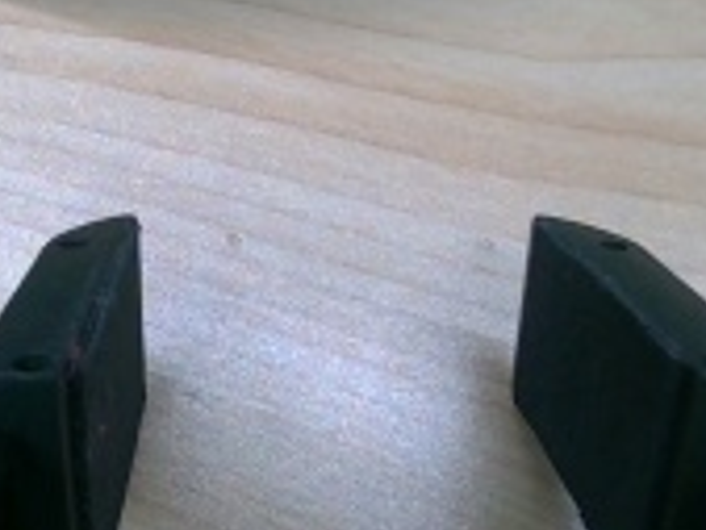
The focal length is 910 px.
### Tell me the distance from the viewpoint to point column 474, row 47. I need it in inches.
Estimated at 5.5 inches.

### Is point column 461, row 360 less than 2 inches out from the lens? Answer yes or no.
no

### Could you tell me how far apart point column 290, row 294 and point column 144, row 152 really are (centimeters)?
Just about 3.0 centimeters.

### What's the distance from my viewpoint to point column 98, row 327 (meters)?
I'd say 0.075 meters.

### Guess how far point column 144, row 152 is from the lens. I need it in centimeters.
Looks like 12.5 centimeters.

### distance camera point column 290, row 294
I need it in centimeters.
Estimated at 11.6 centimeters.

